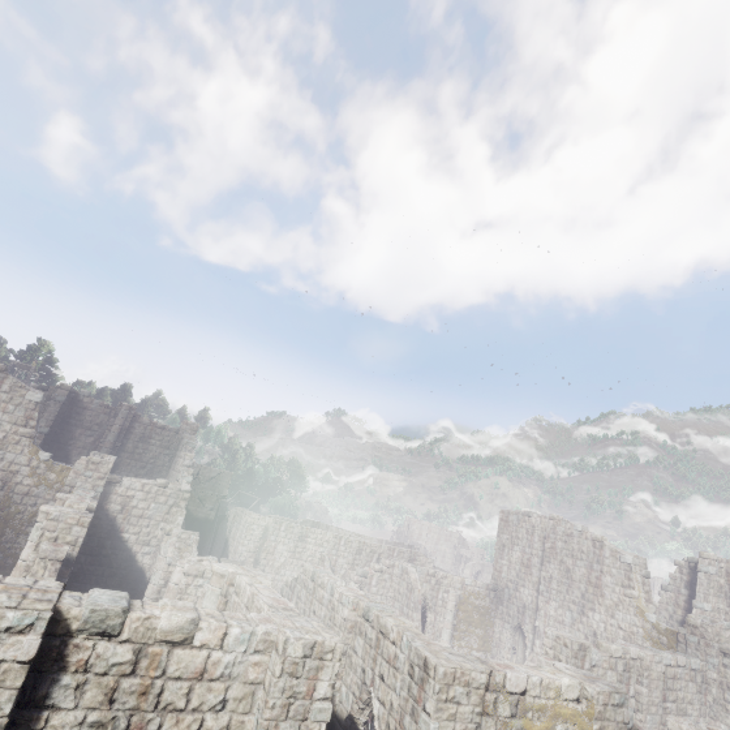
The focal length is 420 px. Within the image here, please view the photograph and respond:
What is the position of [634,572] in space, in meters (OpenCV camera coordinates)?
(16.21, 12.70, 25.03)

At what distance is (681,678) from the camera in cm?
1927

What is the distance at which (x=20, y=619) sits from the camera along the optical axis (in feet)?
18.3

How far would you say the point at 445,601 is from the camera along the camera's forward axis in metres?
30.2

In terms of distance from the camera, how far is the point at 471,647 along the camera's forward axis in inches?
1201

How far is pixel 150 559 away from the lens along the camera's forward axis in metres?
23.1

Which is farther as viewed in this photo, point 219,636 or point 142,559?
point 142,559

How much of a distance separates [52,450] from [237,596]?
88.4ft

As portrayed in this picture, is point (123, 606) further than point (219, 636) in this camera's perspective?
No

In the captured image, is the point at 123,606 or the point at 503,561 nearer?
the point at 123,606

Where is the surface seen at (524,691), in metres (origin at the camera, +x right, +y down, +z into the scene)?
(3.82, 7.89, 9.73)

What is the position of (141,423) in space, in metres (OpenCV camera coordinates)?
(-17.94, 4.82, 32.71)

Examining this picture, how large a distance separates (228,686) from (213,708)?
15.0 inches

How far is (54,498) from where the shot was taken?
21.7 meters

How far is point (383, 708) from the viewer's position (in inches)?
407

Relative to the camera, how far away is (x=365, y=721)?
11311 millimetres

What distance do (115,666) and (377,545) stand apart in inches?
1146

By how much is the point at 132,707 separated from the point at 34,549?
33.2 feet

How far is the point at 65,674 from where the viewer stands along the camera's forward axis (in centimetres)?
596

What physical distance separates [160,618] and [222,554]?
28.5 m

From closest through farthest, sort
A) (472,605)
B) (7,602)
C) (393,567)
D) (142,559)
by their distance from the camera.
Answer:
(7,602) → (142,559) → (393,567) → (472,605)

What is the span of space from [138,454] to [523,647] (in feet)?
106

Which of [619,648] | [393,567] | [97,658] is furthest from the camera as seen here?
[393,567]
